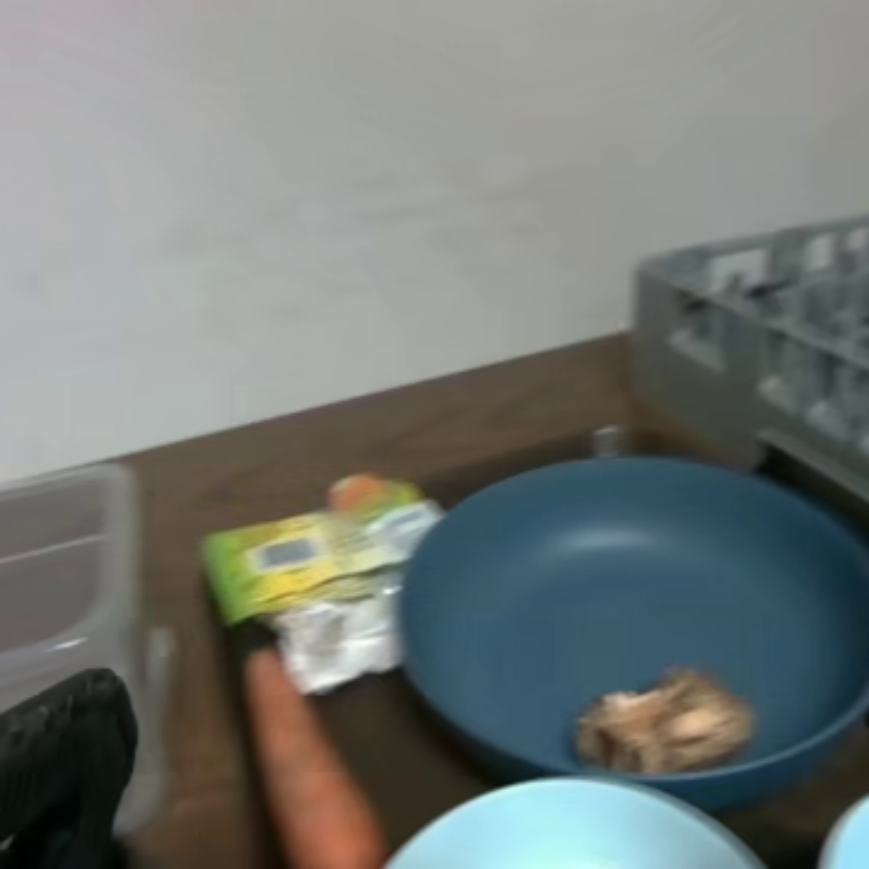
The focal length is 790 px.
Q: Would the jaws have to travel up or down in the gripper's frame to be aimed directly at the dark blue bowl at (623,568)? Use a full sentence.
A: For pointing at the dark blue bowl at (623,568), the required vertical shift in the end effector's frame is down.
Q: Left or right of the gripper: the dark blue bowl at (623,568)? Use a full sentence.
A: With respect to the fingers, the dark blue bowl at (623,568) is located on the right.
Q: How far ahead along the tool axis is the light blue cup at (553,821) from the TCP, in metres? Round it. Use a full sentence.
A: The approach-axis offset between the TCP and the light blue cup at (553,821) is 0.09 m.
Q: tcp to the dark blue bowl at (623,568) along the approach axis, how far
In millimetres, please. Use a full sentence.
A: Counting only the direction the gripper points, the dark blue bowl at (623,568) is ahead of the jaw tips by 260 mm.
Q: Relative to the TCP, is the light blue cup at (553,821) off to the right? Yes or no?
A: yes
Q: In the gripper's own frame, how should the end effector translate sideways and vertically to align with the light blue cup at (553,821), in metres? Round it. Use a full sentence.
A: Aligning the claw with the light blue cup at (553,821) in the end effector's frame takes 0.01 m right and 0.14 m down.
